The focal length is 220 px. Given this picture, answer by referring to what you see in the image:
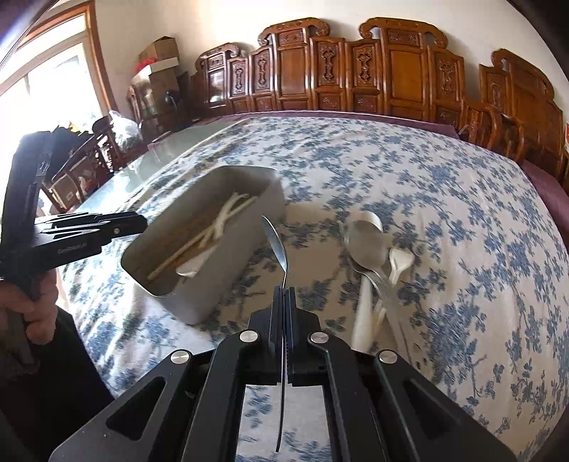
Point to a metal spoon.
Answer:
(276, 242)

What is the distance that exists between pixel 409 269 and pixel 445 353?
0.10 m

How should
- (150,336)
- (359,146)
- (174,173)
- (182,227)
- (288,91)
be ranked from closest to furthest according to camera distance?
(150,336) → (182,227) → (359,146) → (174,173) → (288,91)

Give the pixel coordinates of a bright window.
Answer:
[53, 89]

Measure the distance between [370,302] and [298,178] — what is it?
242 millimetres

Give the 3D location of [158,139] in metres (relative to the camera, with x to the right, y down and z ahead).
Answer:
(-0.969, -0.775, 1.366)

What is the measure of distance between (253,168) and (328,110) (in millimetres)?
1118

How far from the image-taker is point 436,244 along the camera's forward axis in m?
0.21

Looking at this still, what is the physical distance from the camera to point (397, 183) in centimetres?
30.5

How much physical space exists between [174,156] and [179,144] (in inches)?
5.33

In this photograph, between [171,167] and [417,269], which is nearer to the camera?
[417,269]

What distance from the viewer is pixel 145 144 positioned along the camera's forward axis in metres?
1.42

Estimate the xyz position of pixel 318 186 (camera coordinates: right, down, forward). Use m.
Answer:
(0.054, -0.082, 0.326)

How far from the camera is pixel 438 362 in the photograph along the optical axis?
127mm

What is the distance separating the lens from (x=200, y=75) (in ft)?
4.67

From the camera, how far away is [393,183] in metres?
0.31

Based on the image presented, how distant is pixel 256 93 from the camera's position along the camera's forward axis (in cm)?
130.8

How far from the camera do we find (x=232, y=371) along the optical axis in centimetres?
6.0

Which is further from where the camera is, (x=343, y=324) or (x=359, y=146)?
(x=359, y=146)
